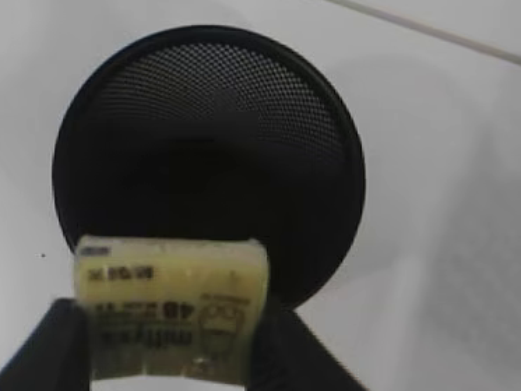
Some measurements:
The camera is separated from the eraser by 112 mm.
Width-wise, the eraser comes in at 29 mm.
